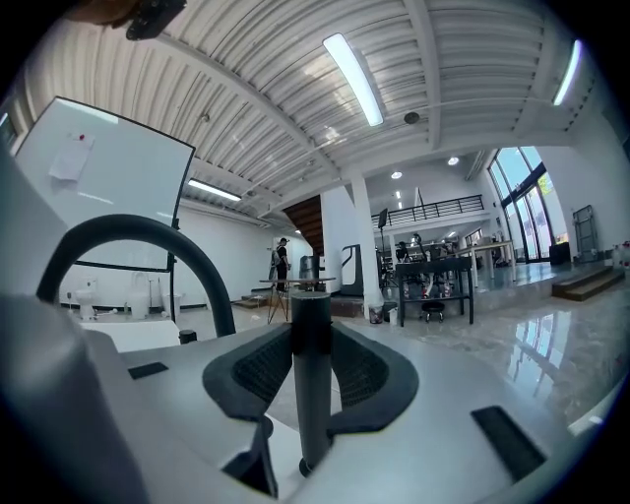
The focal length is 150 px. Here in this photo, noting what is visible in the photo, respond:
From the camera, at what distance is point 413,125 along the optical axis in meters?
1.666

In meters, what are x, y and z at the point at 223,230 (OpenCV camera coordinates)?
(-2.653, -0.556, 3.993)

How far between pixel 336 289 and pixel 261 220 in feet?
10.253

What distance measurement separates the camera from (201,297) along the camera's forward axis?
3227 mm

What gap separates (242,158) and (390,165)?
2742mm

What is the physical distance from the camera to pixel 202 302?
321.5cm

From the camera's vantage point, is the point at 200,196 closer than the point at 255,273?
Yes

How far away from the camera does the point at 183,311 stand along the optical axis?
8.744ft

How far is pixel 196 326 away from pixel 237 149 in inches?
121.44

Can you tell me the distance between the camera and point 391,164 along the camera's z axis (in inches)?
91.95

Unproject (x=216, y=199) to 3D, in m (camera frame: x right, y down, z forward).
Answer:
(-2.689, -1.387, 3.555)

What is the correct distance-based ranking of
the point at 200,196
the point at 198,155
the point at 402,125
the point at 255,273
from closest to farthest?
the point at 402,125 → the point at 198,155 → the point at 200,196 → the point at 255,273

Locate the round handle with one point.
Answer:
(312, 384)

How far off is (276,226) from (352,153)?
364.4 cm

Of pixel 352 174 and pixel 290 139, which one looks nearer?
pixel 290 139

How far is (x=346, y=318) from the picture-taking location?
2.426 m

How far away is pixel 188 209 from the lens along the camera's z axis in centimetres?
324.8

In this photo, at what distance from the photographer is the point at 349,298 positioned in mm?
2641
